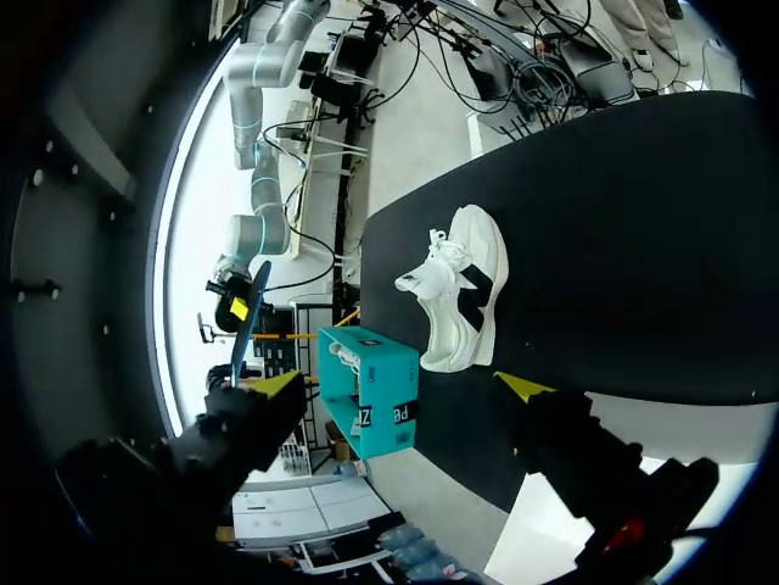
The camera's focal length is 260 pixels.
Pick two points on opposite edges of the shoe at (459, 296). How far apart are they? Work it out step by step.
True size ≈ 24.5 cm
Edge pixels: (439, 230), (481, 364)
Apparent size = √((481 - 439)² + (364 - 230)²) = 140 px
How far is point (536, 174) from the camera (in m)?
0.340
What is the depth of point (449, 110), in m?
1.619
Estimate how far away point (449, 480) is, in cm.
148.7
